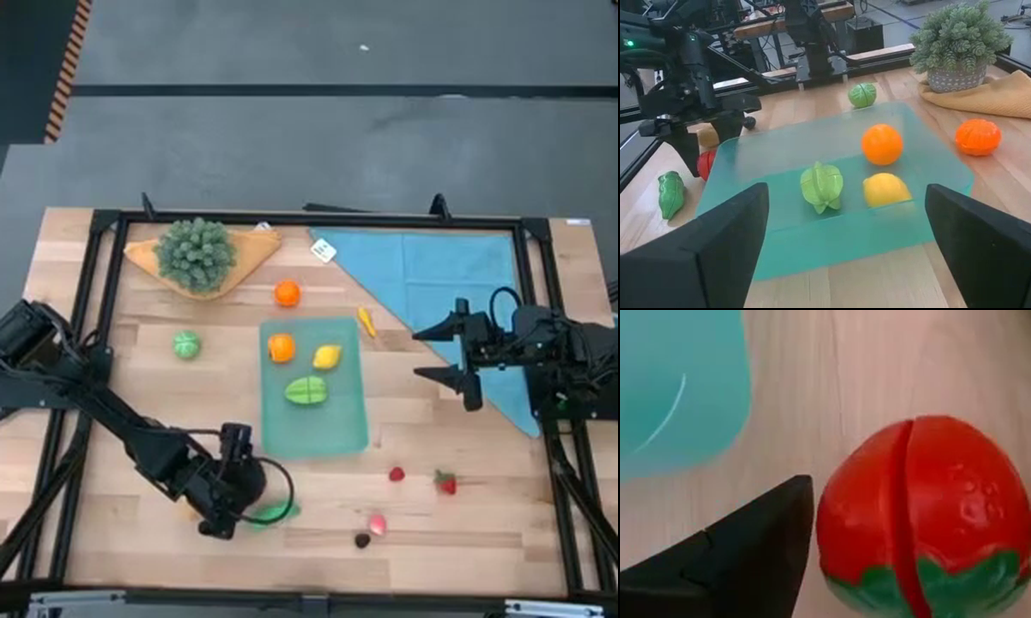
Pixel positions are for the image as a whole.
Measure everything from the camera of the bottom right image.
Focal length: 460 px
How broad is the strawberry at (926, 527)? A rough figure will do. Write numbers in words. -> four centimetres
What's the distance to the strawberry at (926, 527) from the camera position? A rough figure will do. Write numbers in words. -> eight centimetres
